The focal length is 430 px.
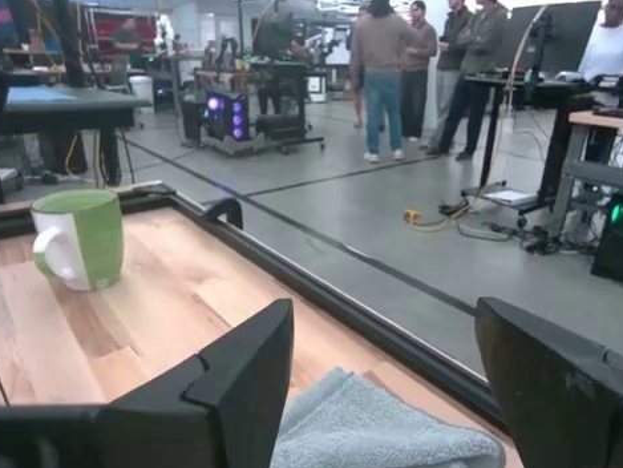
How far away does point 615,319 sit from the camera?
196.4cm

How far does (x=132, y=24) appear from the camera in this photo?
5.147 meters

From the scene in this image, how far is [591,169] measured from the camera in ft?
8.017

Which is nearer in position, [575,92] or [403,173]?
[575,92]

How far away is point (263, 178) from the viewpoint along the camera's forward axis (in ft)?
13.613

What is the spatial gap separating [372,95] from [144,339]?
416.2 centimetres

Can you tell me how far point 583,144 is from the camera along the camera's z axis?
2.588 metres

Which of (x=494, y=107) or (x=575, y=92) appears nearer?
(x=575, y=92)

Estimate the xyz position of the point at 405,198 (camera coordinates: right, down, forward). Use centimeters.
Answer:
(80.8, -30.0, 363.4)

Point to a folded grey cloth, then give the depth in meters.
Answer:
(381, 430), 0.308 meters

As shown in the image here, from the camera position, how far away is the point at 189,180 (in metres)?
4.090

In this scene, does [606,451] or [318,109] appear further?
[318,109]

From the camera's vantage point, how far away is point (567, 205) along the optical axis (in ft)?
8.888

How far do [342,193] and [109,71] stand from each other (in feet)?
11.048

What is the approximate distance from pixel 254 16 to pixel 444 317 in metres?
4.370

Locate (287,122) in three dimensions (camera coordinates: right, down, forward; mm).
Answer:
(-270, -1289, 5057)

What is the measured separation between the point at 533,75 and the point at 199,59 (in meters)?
3.920

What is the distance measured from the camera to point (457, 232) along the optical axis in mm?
2981
